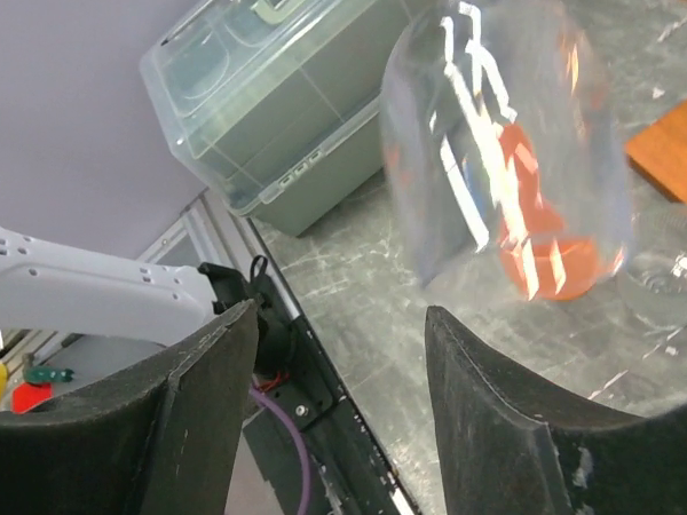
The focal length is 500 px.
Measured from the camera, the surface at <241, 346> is 13.3 centimetres away.
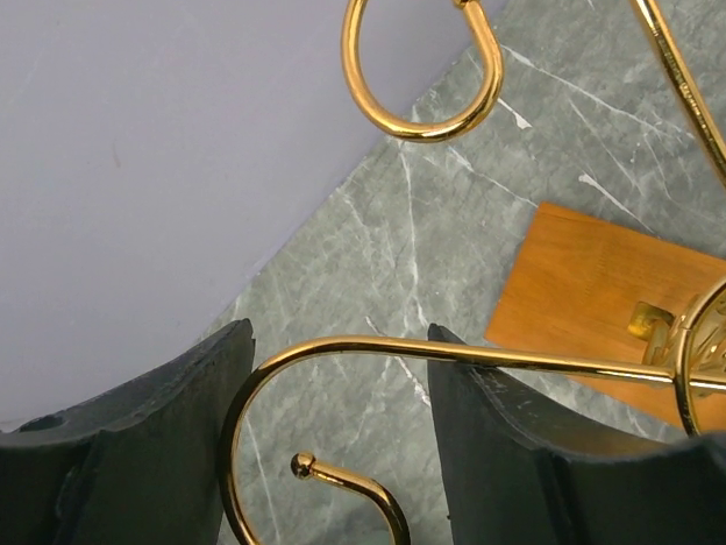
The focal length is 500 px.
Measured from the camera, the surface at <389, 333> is 46.7 centimetres away.
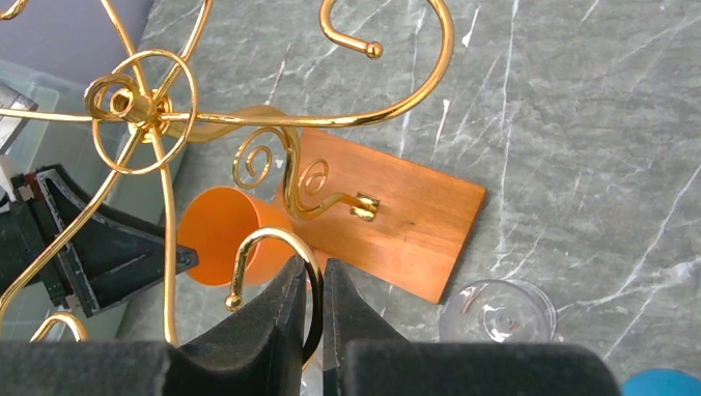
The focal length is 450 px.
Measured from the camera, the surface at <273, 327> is 8.5 centimetres away.
